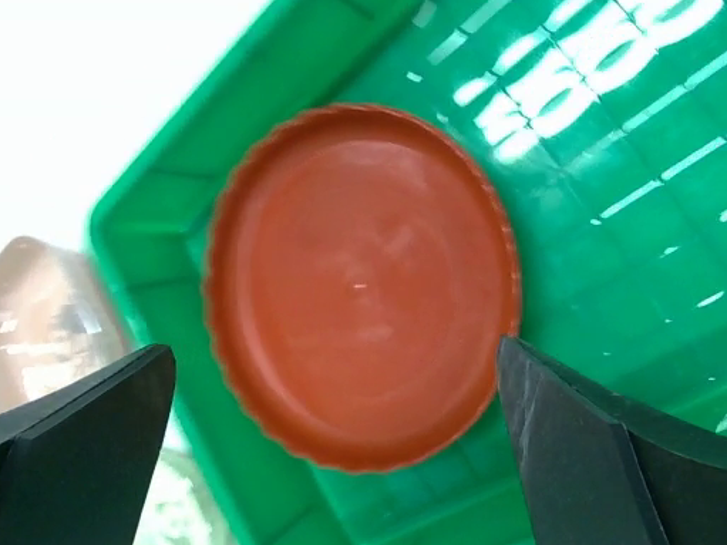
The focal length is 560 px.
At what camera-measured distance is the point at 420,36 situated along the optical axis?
0.264 m

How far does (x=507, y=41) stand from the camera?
0.247 meters

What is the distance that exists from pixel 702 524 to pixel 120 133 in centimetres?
38.1

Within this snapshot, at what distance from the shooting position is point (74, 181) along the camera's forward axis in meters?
0.390

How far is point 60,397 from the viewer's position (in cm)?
10.2

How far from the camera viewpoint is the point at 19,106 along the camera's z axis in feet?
1.354

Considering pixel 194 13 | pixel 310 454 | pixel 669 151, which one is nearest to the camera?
pixel 669 151

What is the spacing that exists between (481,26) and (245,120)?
0.120 metres

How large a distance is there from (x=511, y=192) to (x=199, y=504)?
0.274 m

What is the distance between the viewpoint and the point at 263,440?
0.301 metres

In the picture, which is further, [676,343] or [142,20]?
[142,20]

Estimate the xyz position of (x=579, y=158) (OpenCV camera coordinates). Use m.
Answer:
(0.091, -0.048, 0.238)

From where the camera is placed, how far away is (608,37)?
0.752 ft

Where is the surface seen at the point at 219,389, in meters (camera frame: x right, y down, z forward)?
(-0.077, 0.063, 0.299)

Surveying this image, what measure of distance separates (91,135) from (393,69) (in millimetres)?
226

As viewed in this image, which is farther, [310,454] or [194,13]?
[194,13]

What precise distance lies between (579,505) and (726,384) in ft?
0.529

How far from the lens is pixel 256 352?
307 mm

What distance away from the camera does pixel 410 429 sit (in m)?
0.270

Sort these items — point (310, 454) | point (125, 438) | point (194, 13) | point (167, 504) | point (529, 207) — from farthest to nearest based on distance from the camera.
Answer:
1. point (167, 504)
2. point (194, 13)
3. point (310, 454)
4. point (529, 207)
5. point (125, 438)

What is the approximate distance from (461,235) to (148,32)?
0.240 metres

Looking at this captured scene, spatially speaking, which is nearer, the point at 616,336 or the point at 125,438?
the point at 125,438

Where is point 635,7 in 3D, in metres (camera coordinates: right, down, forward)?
(0.108, -0.105, 0.224)
